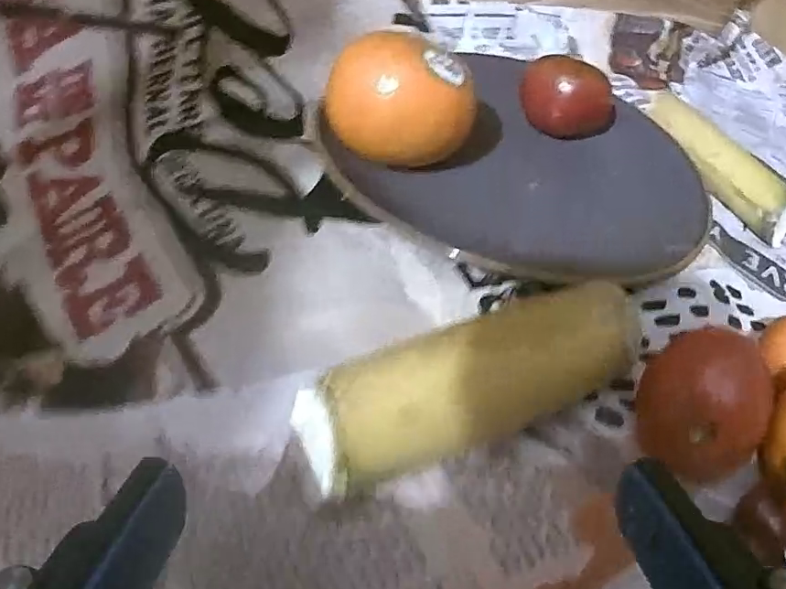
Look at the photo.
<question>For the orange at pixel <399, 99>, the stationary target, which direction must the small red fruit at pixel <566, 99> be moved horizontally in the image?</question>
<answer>Left</answer>
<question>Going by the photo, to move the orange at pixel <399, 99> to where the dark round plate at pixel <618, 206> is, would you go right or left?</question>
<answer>Right</answer>
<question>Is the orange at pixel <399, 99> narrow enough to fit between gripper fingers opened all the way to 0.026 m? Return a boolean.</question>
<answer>False</answer>
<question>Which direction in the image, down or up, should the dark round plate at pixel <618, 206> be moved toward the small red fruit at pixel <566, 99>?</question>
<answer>Up</answer>
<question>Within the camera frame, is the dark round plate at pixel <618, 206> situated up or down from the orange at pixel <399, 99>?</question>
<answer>Down</answer>
